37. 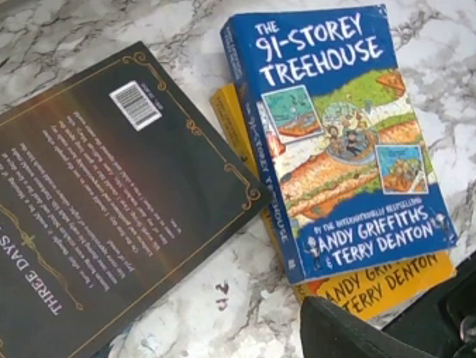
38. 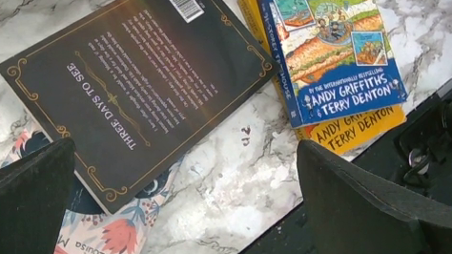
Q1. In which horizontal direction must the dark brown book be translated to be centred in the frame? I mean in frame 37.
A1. right

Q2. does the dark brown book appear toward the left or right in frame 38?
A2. left

